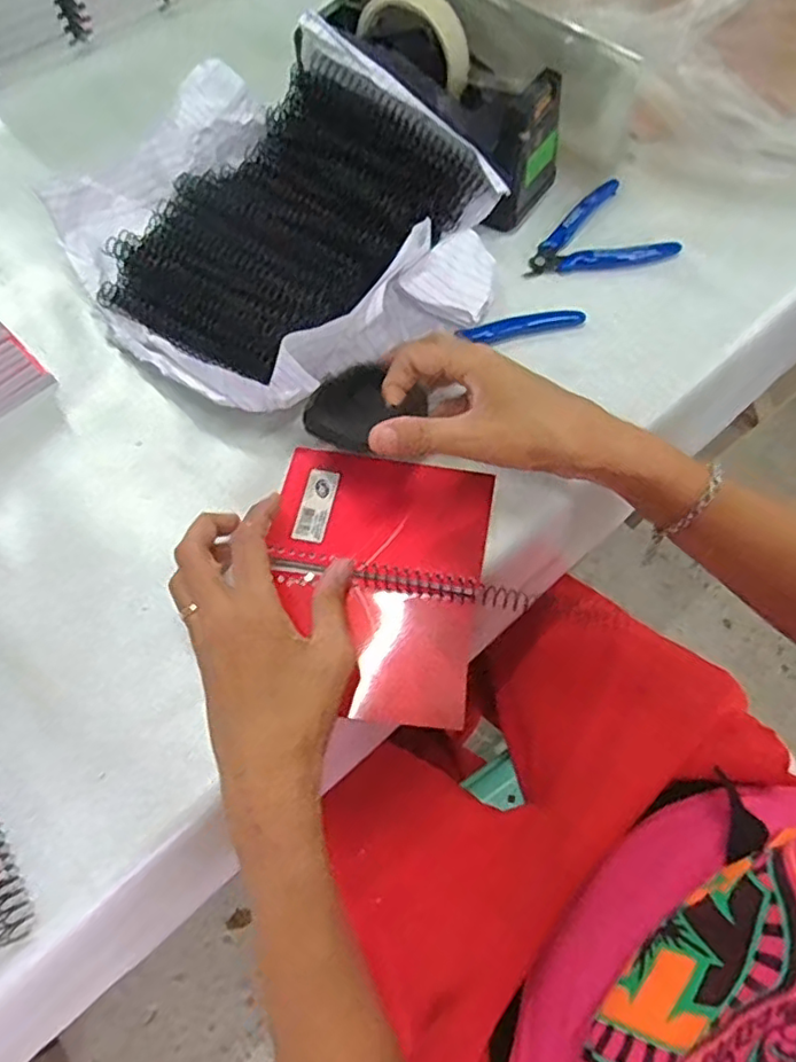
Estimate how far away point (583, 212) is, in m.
0.528
